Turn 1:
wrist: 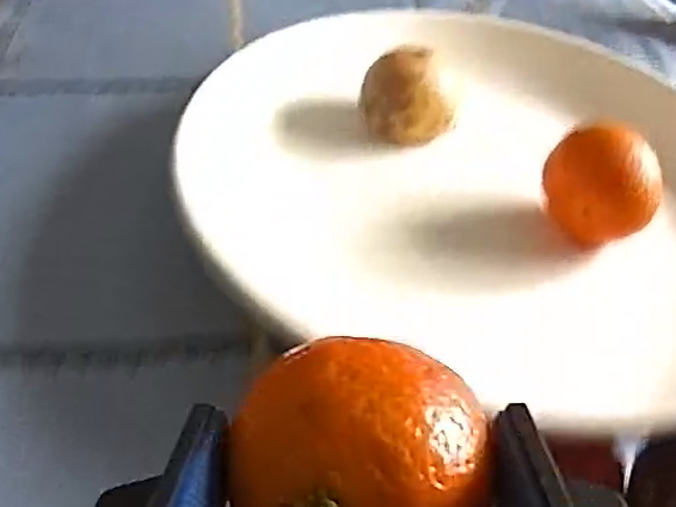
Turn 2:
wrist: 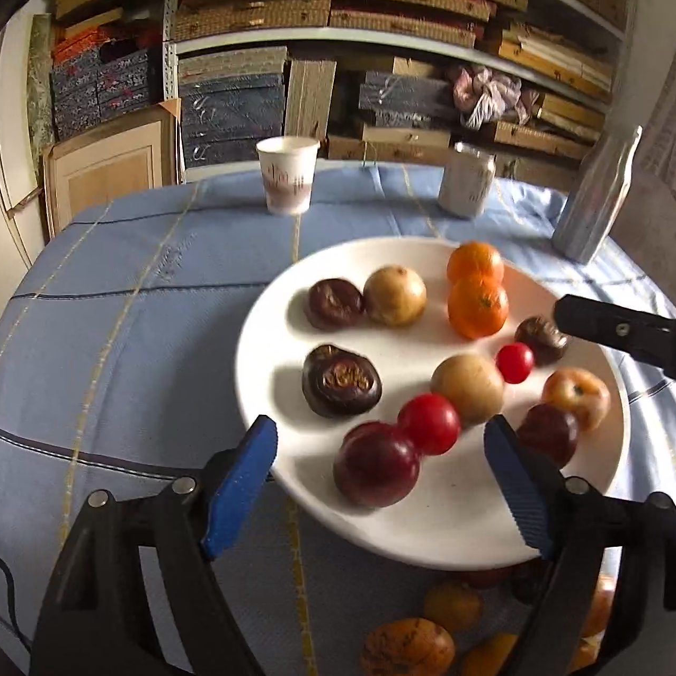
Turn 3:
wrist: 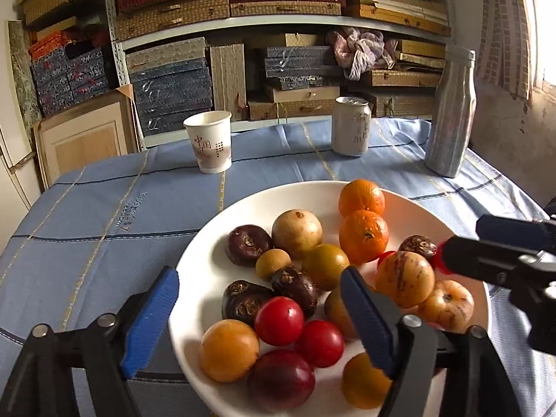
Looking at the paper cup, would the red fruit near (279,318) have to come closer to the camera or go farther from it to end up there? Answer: farther
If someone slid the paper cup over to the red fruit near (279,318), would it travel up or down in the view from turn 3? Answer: down
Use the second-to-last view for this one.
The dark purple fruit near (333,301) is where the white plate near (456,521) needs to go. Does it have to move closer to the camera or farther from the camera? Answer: farther
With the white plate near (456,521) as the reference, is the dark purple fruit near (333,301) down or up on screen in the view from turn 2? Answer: up
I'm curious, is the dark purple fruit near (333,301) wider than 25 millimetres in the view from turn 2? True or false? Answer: True.
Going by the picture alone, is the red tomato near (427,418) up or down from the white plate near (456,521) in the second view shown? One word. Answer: up
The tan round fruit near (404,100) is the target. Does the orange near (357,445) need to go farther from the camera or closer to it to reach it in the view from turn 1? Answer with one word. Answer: farther
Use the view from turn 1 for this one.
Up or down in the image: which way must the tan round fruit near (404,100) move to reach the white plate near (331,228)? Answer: down
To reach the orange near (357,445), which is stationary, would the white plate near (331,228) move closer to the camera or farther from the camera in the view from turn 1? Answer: closer
